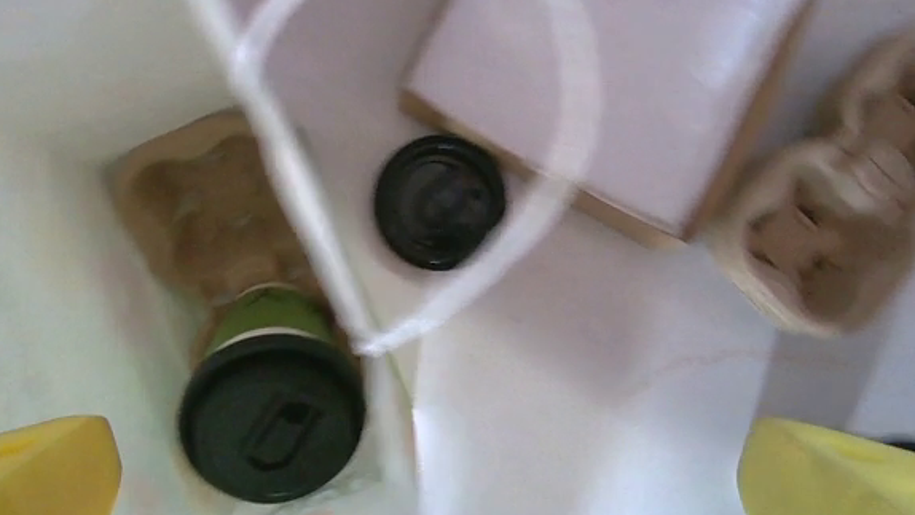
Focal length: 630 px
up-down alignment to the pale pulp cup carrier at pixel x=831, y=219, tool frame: down by 10.6 cm
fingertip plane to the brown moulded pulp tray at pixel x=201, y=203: 30.5 cm
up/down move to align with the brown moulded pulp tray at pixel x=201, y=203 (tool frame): down by 9.9 cm
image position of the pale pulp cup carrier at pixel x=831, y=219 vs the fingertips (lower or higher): higher
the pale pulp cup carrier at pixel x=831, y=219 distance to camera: 40.7 cm
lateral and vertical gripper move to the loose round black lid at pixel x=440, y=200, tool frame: right by 0.9 cm and down by 10.5 cm
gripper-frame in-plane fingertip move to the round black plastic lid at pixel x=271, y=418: left by 6.9 cm and down by 12.9 cm
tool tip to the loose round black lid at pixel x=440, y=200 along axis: 32.3 cm
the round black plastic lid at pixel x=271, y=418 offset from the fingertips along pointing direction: 14.0 cm
